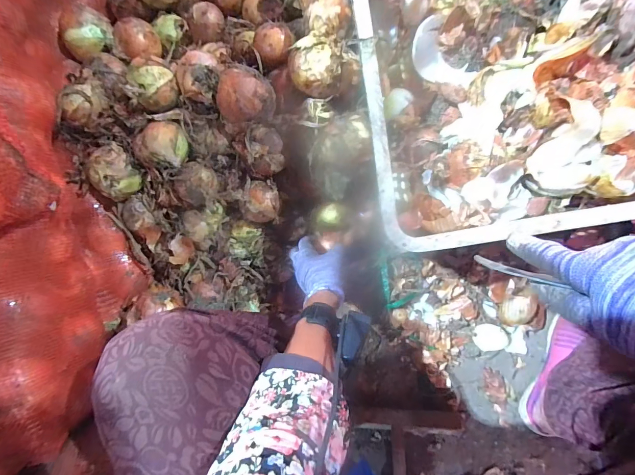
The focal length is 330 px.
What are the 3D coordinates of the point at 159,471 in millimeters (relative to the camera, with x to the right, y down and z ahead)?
(-125, 185, 259)

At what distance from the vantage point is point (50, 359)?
1.470ft

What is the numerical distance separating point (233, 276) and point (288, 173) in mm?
208

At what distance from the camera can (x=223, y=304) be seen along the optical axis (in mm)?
576

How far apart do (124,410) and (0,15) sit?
58.3cm

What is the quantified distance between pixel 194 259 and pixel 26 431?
31.4 centimetres

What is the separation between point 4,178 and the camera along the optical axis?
14.65 inches

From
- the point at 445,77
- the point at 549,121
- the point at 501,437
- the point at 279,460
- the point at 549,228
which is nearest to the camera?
the point at 279,460

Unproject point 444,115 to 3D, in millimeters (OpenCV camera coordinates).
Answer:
(198, -189, 510)

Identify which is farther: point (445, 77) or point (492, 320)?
point (492, 320)

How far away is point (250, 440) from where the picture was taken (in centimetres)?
26.3

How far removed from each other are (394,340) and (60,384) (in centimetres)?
53.9

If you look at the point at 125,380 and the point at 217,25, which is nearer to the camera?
the point at 125,380

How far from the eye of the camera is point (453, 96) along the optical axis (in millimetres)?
501

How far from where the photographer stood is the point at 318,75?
0.463 m

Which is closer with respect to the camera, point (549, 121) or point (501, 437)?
point (549, 121)

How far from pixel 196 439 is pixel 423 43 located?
598mm

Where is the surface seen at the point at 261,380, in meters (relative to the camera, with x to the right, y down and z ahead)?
(-0.055, 0.142, 0.325)

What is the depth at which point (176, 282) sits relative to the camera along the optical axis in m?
0.584

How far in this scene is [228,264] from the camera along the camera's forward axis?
0.583 meters

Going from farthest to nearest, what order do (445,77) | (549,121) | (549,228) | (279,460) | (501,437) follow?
(501,437) > (445,77) > (549,121) > (549,228) > (279,460)

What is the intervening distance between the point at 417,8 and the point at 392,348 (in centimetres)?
61.3

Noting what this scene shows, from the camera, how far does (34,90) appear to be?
489 mm
